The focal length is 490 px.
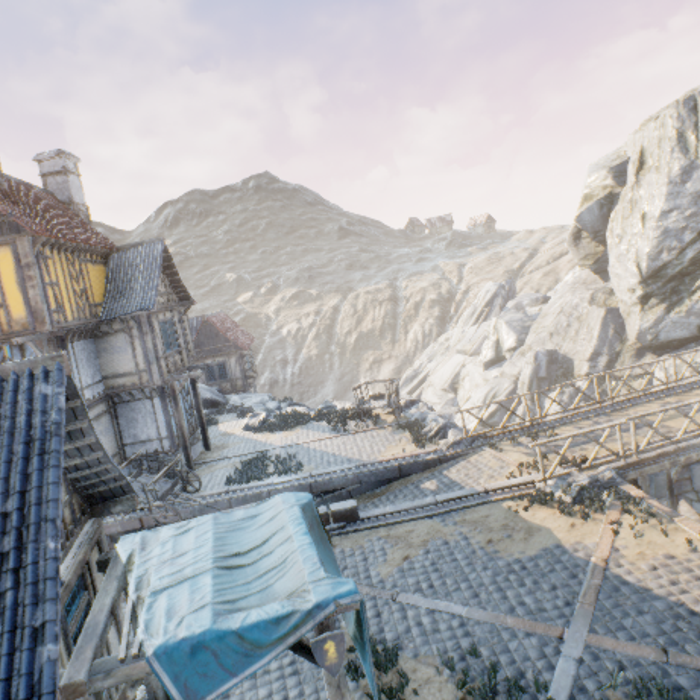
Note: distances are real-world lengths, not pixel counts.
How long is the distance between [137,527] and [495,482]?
473 inches

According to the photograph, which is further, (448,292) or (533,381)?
(448,292)

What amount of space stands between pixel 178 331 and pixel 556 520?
1683 cm

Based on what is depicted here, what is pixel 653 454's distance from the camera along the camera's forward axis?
585 inches

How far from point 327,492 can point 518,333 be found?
31.2 m

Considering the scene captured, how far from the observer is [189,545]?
7548 millimetres

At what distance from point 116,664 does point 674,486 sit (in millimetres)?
15496

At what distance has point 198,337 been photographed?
1370 inches

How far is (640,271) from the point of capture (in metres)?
31.1

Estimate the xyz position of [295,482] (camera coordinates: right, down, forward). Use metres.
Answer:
(-2.02, 4.61, 17.41)

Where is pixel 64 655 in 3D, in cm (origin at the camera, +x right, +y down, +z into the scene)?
(-361, 382, 608)

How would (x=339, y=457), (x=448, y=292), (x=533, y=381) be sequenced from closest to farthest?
(x=339, y=457)
(x=533, y=381)
(x=448, y=292)

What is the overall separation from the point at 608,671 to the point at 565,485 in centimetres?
592

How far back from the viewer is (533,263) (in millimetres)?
69076

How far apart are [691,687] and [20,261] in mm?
18043

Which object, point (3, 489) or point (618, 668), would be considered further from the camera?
point (618, 668)

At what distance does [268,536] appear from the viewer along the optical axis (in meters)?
7.65

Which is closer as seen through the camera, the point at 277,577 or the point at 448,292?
the point at 277,577

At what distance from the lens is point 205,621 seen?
18.8ft

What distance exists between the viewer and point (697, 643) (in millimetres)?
8613

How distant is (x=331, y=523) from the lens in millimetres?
13907

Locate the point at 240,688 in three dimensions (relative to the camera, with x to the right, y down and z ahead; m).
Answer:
(-1.98, 5.93, 8.88)

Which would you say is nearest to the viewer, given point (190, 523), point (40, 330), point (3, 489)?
point (3, 489)
